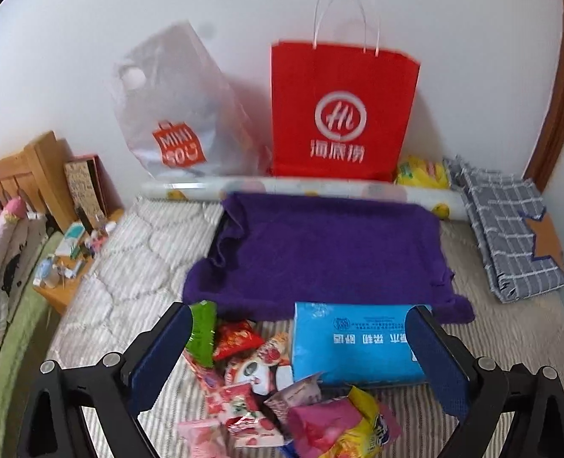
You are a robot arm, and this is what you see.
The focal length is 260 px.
Q1. What's nearer the camera in this picture, the grey plastic bag at [179, 109] or the blue tissue pack at [357, 342]?
A1. the blue tissue pack

Q2. Under 700 millimetres from the camera, the bed at [132, 282]? Write 1 for yes and 0 for no.
A2. 1

Q3. Does the snacks at [276, 401] appear closer to the camera than the purple towel at [327, 253] in this picture? Write 1 for yes and 0 for no.
A3. 1

Q4. I need the actual distance from the bed at [132, 282] to the purple towel at [327, 253], not the on-screen one.
A4. approximately 301 millimetres

Q5. i need the depth for the red bag at [341, 113]
A5. approximately 386 millimetres

Q6. How far back from the lens is the spot at pixel [184, 296]?
A6. approximately 309 millimetres

